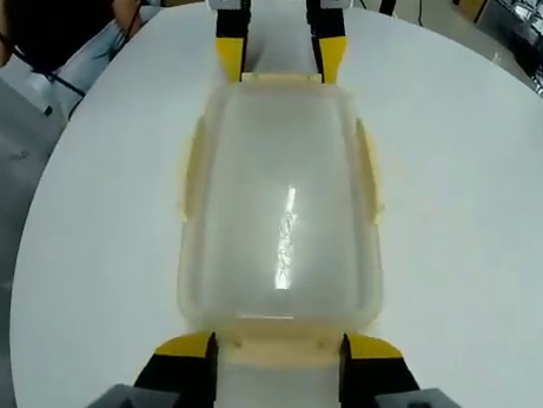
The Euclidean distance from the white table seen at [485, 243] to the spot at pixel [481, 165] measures 7.4 centimeters.
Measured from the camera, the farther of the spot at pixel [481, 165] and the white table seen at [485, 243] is the spot at pixel [481, 165].
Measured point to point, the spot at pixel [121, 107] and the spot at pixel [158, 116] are 5.1 centimeters apart.
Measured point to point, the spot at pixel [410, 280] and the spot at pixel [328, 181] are 7.9 centimeters apart.
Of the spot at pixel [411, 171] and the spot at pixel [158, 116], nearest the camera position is the spot at pixel [411, 171].
